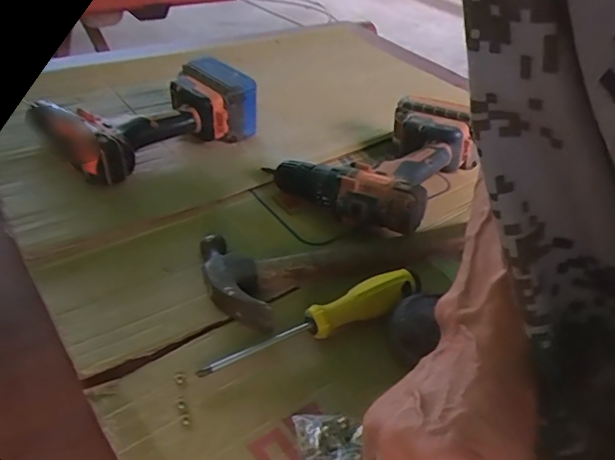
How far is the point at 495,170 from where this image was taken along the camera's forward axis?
222 mm

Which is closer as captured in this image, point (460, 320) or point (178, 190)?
point (460, 320)

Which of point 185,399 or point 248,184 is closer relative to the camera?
point 185,399

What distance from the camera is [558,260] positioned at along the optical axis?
0.816ft

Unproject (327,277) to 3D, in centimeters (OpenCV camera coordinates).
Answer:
(1.9, 4.5, 48.3)

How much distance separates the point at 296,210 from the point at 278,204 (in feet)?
0.08

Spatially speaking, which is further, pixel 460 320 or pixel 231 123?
pixel 231 123

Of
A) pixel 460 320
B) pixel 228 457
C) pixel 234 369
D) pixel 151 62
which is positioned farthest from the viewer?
pixel 151 62

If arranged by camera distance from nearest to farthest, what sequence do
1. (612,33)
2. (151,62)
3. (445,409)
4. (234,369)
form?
1. (612,33)
2. (445,409)
3. (234,369)
4. (151,62)

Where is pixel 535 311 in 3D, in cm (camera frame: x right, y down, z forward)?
(10.8, 3.9, 24.1)

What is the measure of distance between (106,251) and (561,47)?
42.0cm

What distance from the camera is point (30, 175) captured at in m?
0.52

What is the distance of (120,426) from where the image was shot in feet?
1.15

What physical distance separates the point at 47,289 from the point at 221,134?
283 mm

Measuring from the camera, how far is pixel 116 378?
37.8 centimetres

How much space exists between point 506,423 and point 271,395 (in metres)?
0.20

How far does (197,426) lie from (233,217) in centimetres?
24.3

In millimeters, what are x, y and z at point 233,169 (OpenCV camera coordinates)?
(-91, -75, 619)

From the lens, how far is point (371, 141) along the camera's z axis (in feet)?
2.29

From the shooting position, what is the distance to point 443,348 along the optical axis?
0.917 feet

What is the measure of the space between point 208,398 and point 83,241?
0.20m

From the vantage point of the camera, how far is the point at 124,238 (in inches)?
19.46

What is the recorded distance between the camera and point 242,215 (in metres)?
0.55
